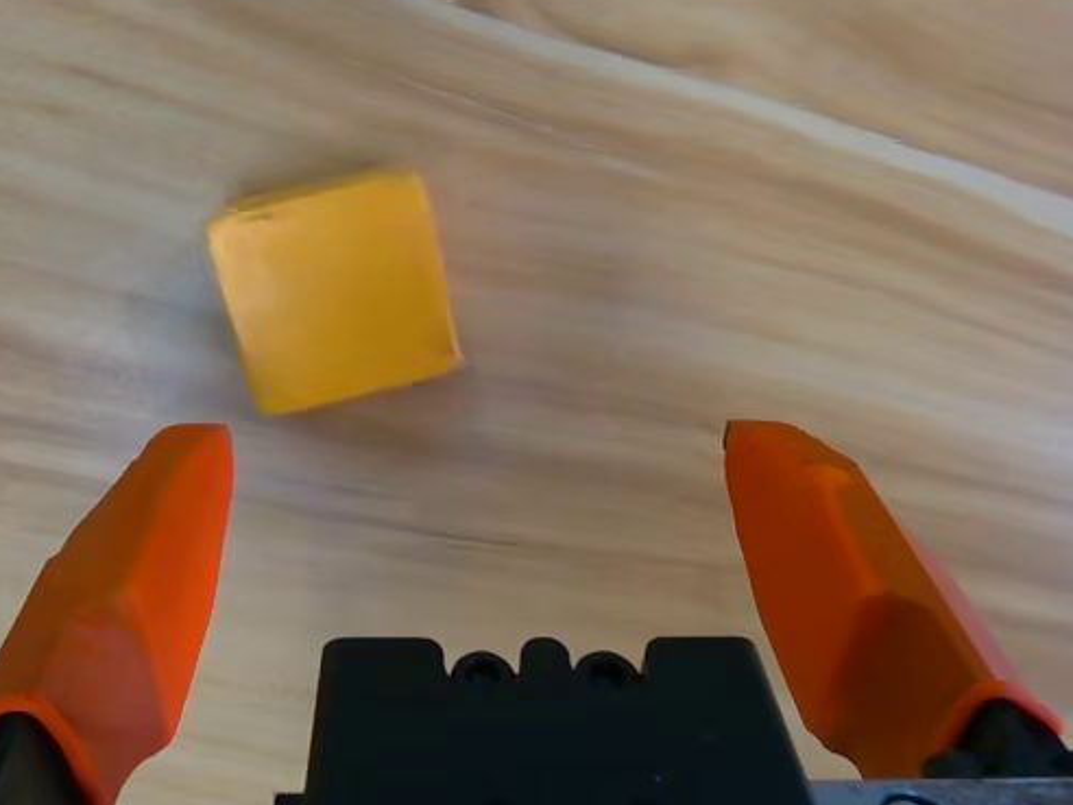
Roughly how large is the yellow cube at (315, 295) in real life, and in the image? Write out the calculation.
Real size ≈ 4.0 cm
Opposite edges: (230, 314), (441, 268)
Apparent size = √((441 − 230)² + (314 − 268)²) = 216 px
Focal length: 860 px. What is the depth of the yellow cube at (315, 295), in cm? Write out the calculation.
Depth = focal length × real size / apparent size = 860 × 4.0 / 216 = 15.9 cm
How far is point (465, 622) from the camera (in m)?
0.226
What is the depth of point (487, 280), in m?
0.203
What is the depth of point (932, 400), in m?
0.230
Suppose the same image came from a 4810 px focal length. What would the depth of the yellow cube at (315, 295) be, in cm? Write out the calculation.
Depth = focal length × real size / apparent size = 4810 × 4.0 / 216 = 89.1 cm
